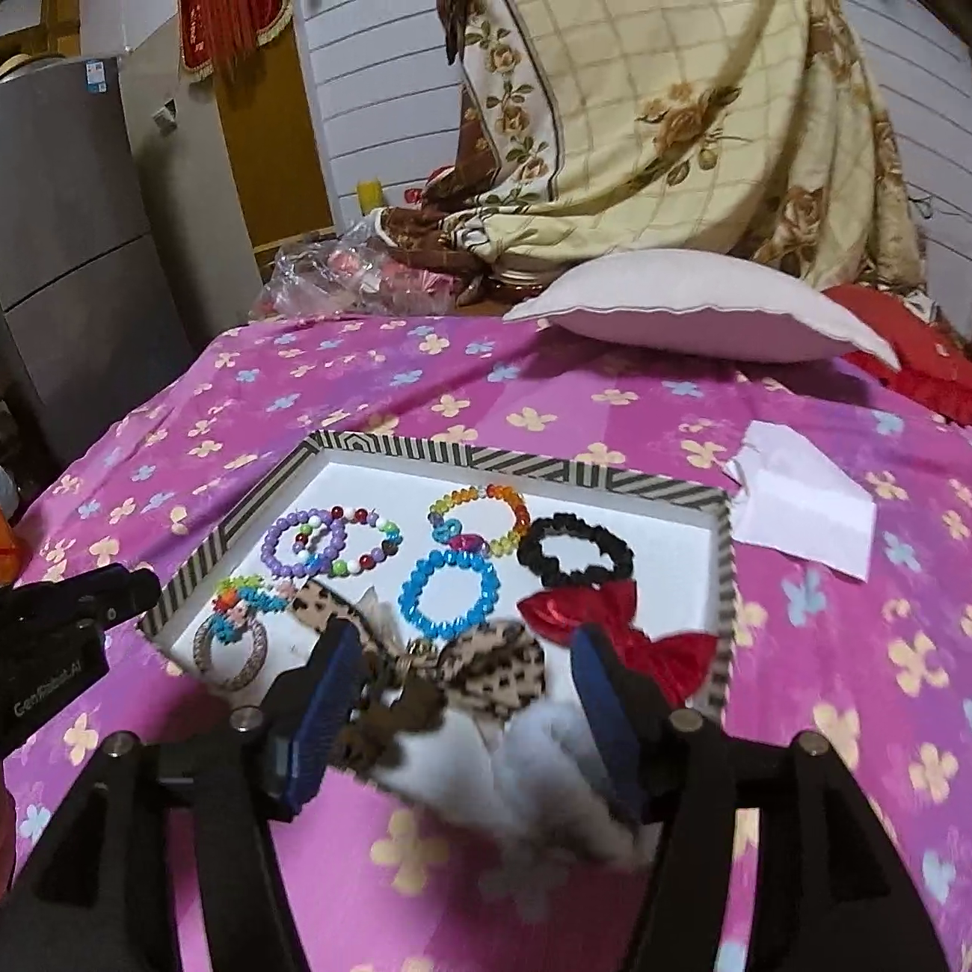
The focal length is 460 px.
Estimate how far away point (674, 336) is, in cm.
40.4
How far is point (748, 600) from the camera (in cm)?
23.9
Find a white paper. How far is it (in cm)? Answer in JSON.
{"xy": [799, 504], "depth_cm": 26.4}
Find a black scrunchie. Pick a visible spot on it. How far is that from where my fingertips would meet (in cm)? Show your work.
Where the fingertips would meet: at (464, 637), depth ≈ 12.9 cm
Black scrunchie: at (562, 524), depth ≈ 29.3 cm
Forward = object depth - fingertip depth = 29.3 - 12.9 = 16.4 cm
Right of the fingertips ≈ 6.5 cm
Down from the fingertips ≈ -2.8 cm
Total distance = √(forward² + right² + down²) = √(16.4² + 6.5² + (-2.8)²) = 17.9 cm
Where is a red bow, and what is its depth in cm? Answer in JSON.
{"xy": [678, 659], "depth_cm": 19.6}
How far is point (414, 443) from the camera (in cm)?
34.6
